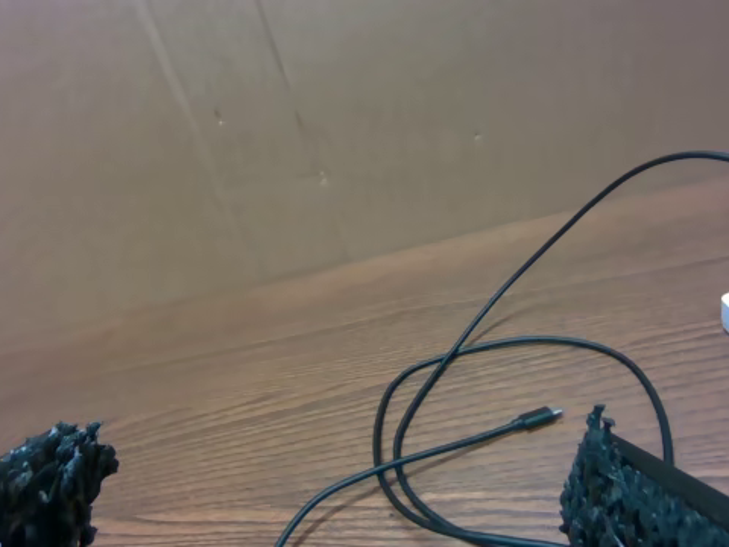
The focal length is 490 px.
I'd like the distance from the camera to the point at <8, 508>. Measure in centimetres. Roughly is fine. ~7 centimetres
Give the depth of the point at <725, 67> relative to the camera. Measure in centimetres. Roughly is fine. ~51 centimetres
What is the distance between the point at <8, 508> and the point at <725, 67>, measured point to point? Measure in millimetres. ~647 millimetres
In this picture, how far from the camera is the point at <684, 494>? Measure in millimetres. ~69 millimetres
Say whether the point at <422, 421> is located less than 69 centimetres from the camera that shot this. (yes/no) yes
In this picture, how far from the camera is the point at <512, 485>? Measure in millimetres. ~294 millimetres
